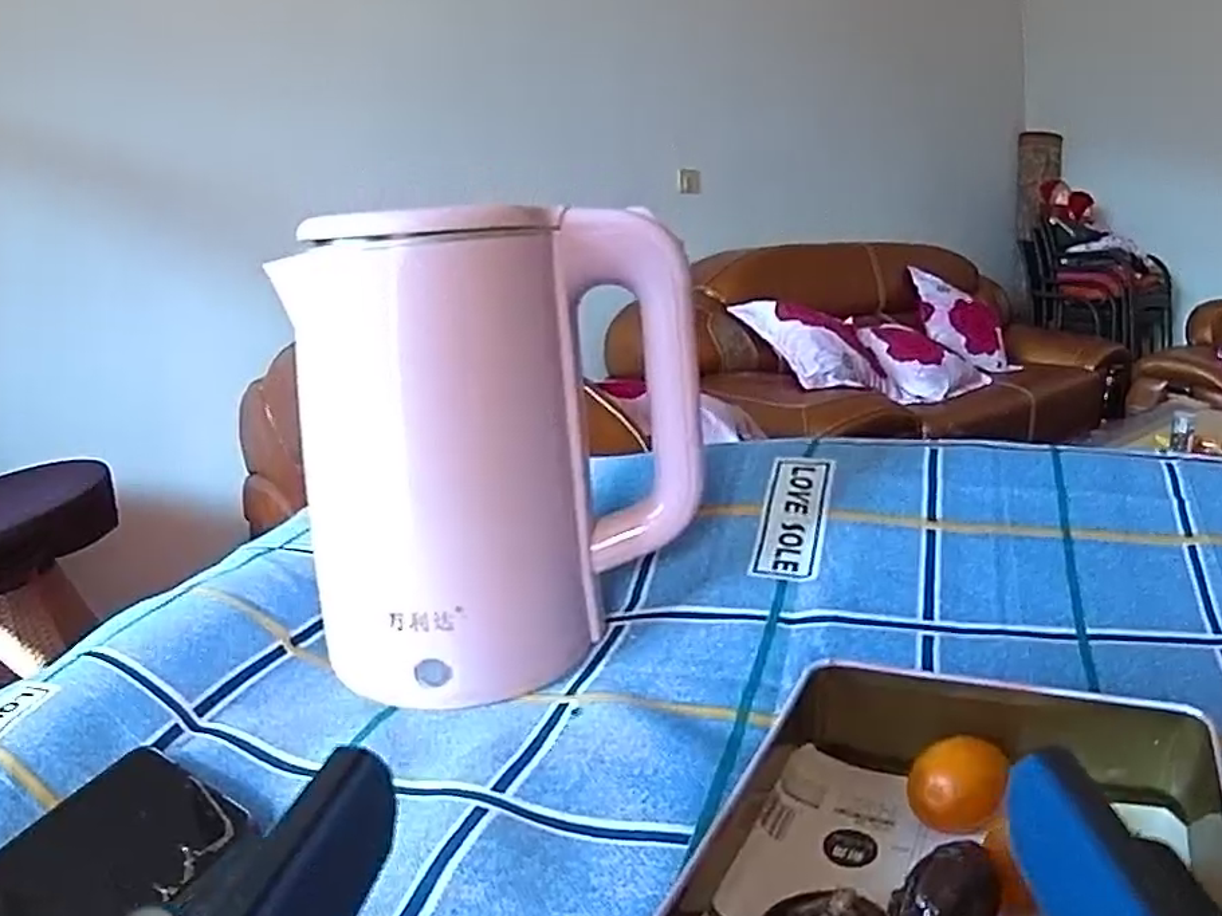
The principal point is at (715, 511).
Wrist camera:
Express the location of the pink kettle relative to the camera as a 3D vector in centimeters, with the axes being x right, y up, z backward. (-10.1, -0.2, -33.4)
